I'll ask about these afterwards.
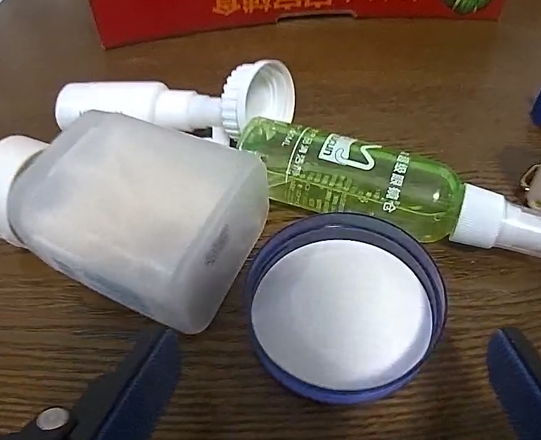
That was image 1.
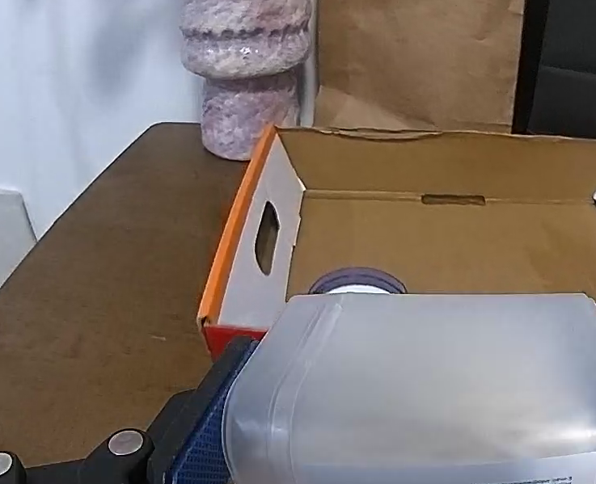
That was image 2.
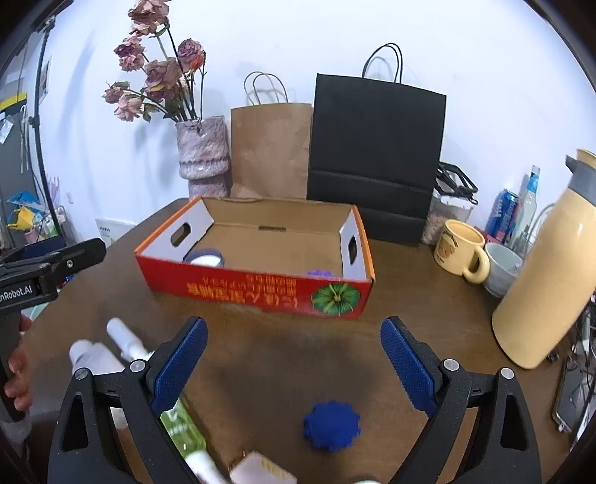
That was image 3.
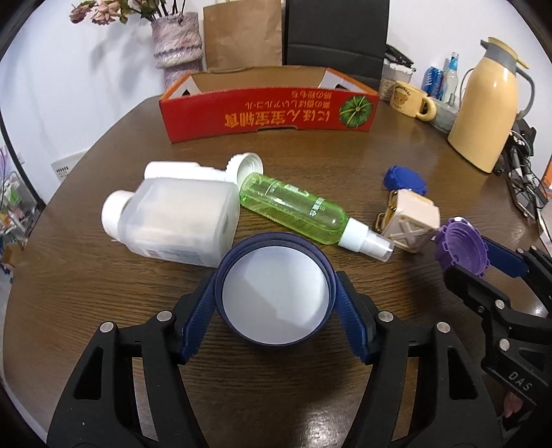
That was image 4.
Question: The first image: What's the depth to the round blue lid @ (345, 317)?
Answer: From where the picture was taken, the round blue lid @ (345, 317) is about 14.3 cm away.

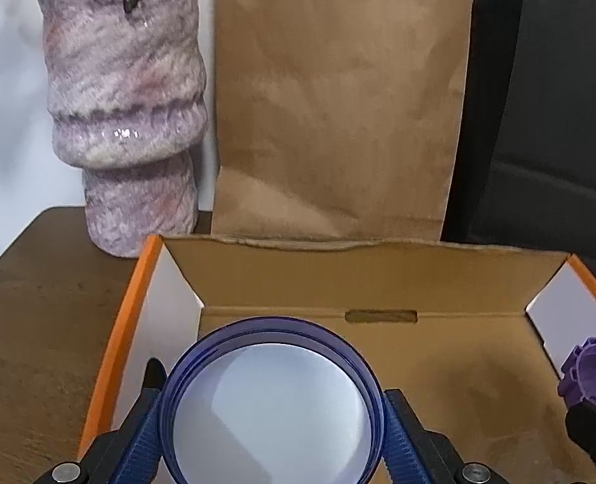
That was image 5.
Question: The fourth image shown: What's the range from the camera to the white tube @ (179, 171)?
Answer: The distance from the camera to the white tube @ (179, 171) comes out to 18.6 cm.

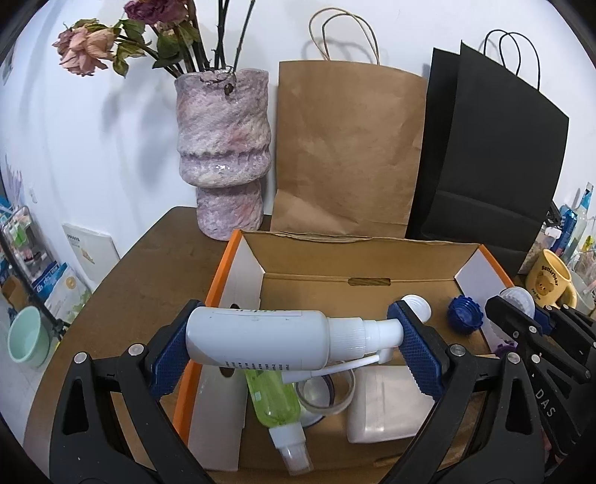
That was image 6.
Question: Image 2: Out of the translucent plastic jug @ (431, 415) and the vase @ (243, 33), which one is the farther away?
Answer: When the translucent plastic jug @ (431, 415) and the vase @ (243, 33) are compared by camera distance, the farther is the vase.

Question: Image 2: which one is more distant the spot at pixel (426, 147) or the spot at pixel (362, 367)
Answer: As for the spot at pixel (426, 147) and the spot at pixel (362, 367), the farther away is the spot at pixel (426, 147).

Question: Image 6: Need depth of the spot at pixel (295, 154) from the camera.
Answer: The spot at pixel (295, 154) sits 29.9 cm from the camera.

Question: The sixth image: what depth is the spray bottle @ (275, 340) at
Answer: The spray bottle @ (275, 340) sits 8.0 cm from the camera.

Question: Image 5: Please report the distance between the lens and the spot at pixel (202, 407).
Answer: The depth of the spot at pixel (202, 407) is 11.0 cm.

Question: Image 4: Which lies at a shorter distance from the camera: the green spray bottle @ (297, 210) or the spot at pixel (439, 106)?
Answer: Of the green spray bottle @ (297, 210) and the spot at pixel (439, 106), nearest the camera position is the green spray bottle @ (297, 210).

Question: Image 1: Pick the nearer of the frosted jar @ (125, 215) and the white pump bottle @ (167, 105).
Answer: From the camera's viewpoint, the closer of the frosted jar @ (125, 215) and the white pump bottle @ (167, 105) is the frosted jar.

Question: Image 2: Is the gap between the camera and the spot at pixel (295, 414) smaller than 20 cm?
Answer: yes

